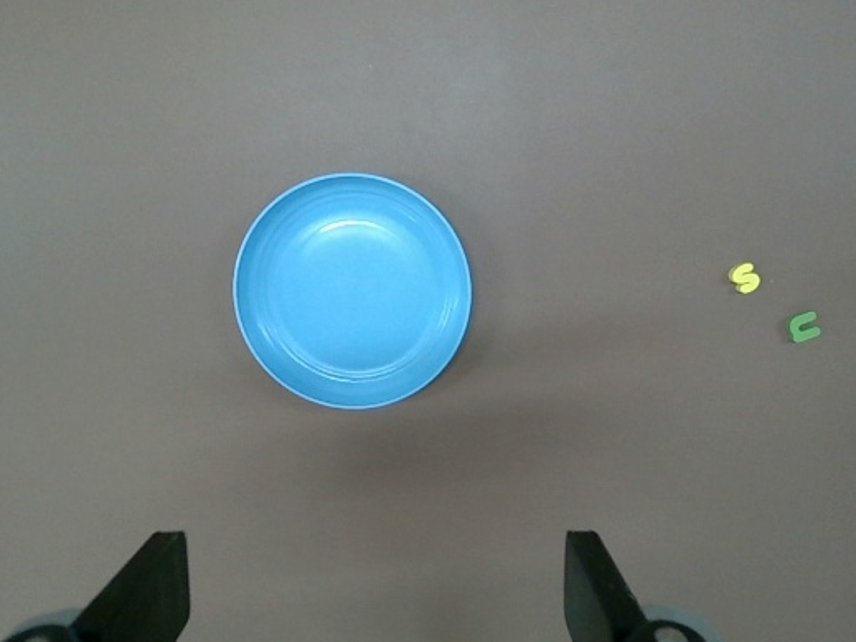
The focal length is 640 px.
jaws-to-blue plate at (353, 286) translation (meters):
0.046 left, 0.042 up, 0.389 forward
